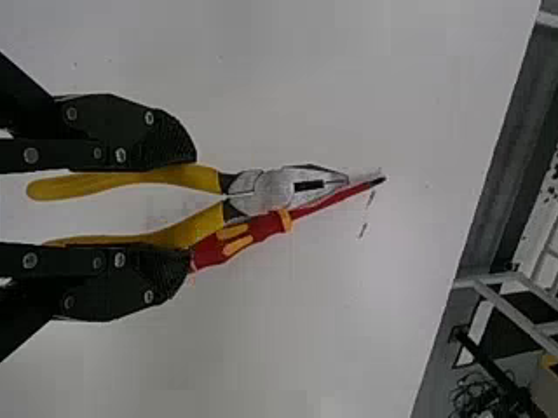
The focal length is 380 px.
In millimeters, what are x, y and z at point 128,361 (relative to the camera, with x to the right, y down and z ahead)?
(-139, 142, 366)

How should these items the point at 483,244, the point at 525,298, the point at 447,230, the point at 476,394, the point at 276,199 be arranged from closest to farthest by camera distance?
the point at 276,199, the point at 447,230, the point at 483,244, the point at 525,298, the point at 476,394

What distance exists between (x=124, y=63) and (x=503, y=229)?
5.388ft

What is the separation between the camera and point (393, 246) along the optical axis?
15.51 inches

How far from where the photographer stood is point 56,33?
0.246m

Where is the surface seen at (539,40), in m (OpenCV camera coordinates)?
(0.878, -0.569, 1.185)

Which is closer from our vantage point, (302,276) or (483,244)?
(302,276)

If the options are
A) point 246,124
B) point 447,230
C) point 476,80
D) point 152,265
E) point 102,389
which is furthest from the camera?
point 447,230

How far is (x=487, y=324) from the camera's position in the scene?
1.766m

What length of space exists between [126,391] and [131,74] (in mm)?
295

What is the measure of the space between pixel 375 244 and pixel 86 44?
29.8 cm

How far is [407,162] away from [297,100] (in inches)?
5.02

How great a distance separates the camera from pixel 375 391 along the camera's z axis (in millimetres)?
492

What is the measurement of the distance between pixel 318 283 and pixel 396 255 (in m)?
0.092

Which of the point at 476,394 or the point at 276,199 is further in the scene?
the point at 476,394

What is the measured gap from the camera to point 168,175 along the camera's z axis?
19.0cm

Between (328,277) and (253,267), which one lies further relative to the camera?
(328,277)

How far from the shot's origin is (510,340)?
187.8 cm

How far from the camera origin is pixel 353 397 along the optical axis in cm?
48.4

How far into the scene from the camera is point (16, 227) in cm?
28.9

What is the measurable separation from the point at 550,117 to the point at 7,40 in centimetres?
163.1

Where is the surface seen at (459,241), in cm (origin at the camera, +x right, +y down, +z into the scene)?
(20.8, 3.7, 41.7)

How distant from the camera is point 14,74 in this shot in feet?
0.393
